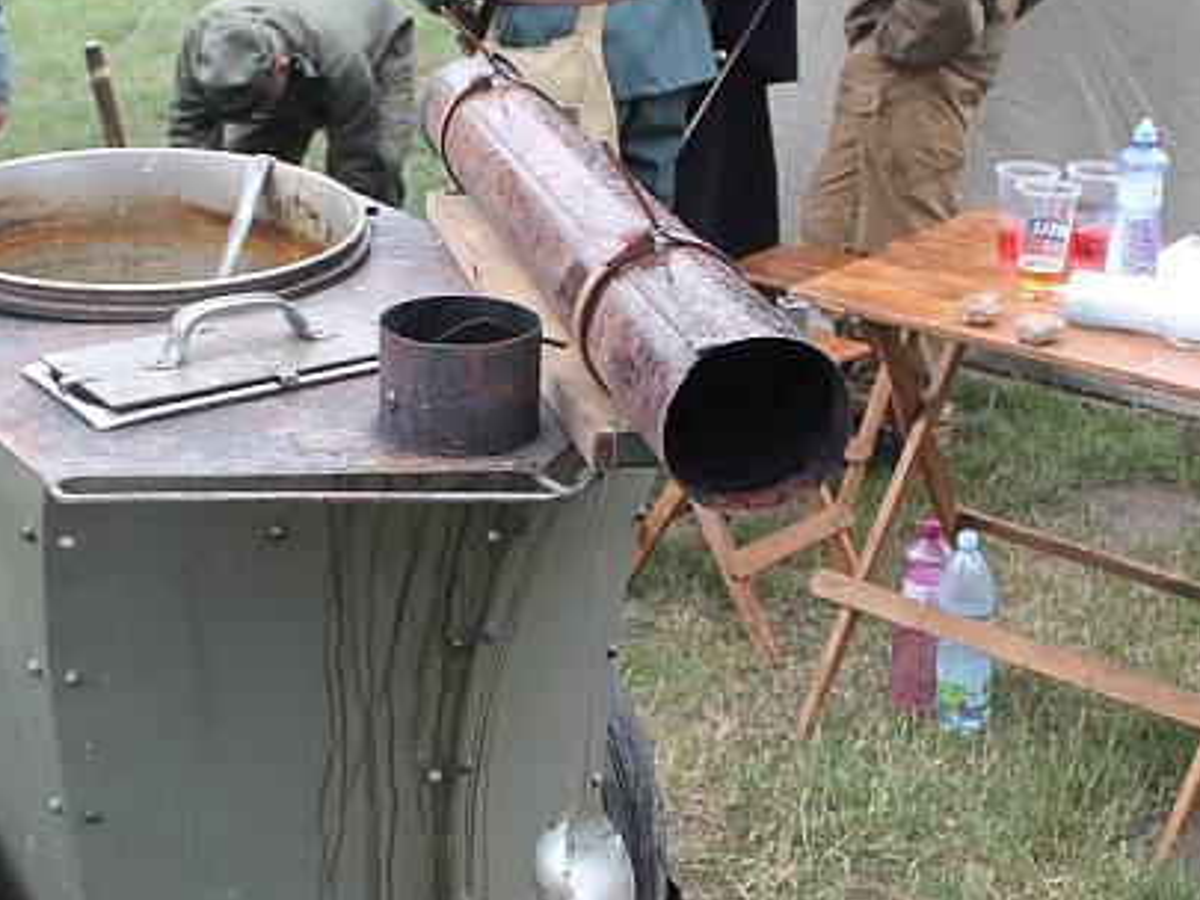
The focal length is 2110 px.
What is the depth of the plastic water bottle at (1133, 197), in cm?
380.9
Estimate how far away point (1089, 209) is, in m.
3.920
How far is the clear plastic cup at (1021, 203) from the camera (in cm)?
398.2
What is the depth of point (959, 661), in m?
4.055
